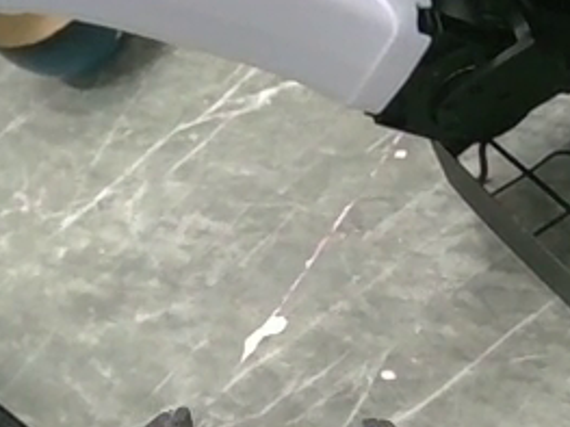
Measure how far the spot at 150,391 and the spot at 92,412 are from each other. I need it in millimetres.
roughly 41 millimeters
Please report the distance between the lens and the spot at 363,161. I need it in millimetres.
The depth is 568 millimeters.
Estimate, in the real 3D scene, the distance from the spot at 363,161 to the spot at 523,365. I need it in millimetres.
The distance is about 172 millimeters.
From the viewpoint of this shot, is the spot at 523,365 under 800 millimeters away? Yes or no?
yes
